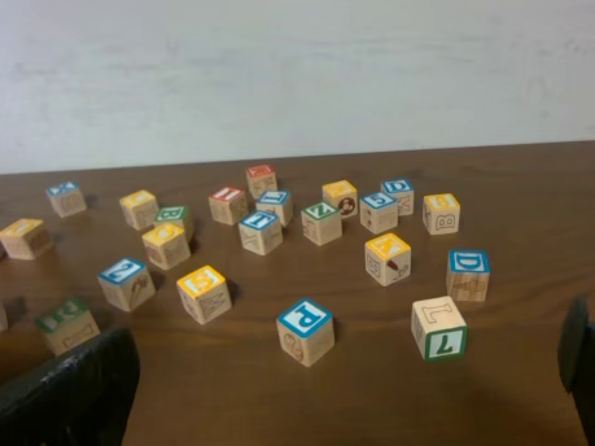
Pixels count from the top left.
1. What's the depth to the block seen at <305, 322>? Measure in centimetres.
29.5 centimetres
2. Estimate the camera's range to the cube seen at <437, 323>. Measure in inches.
11.4 inches
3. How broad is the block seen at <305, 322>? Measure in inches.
1.7 inches
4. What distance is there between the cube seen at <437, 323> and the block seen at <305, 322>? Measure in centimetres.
9.2 centimetres
